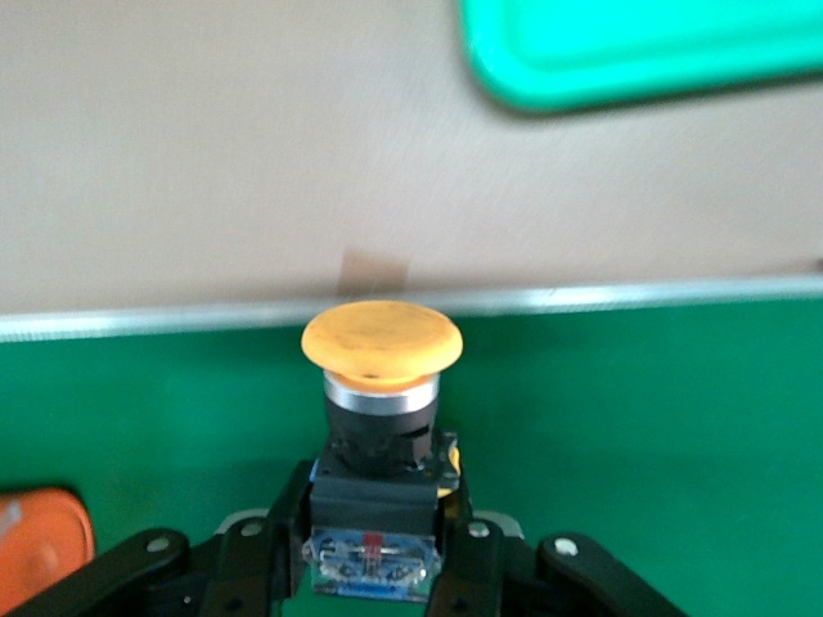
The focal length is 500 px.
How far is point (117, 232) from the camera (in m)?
0.225
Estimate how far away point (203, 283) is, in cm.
22.7
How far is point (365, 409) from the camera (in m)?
0.123
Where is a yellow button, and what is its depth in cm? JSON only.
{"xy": [378, 346], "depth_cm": 12.4}
